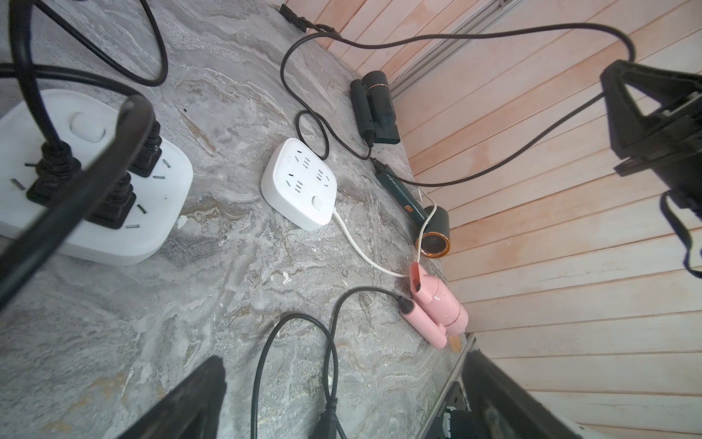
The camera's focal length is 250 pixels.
approach-axis distance from the gripper tips to the white square power strip at (298, 182) - 9 inches
gripper advance needed to reach the black plug at (327, 421) - 3 inches
the white square power strip at (298, 182) left or right of hand - Left
wrist image vertical delta from the gripper's centerline to the black plug at (327, 421) - 7 inches down
